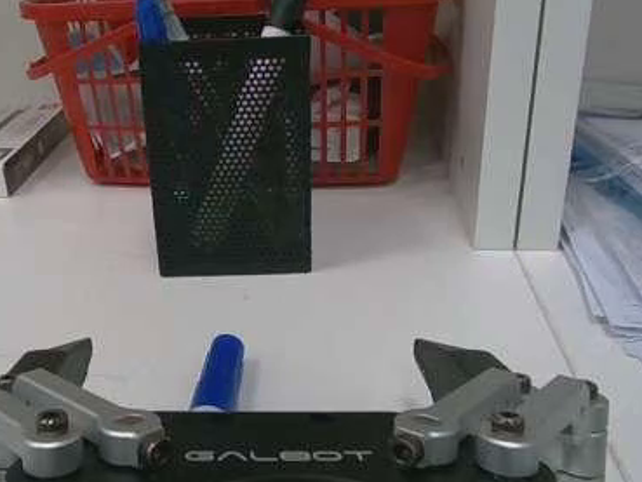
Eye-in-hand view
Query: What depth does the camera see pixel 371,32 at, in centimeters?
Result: 36.1 cm.
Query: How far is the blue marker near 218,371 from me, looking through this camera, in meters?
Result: 0.232 m.
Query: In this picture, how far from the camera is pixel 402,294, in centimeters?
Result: 30.5 cm.
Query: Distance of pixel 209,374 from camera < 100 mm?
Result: Nope.
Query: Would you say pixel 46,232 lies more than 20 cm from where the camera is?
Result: Yep.
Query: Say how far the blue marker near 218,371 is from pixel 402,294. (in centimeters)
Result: 10.3 cm.
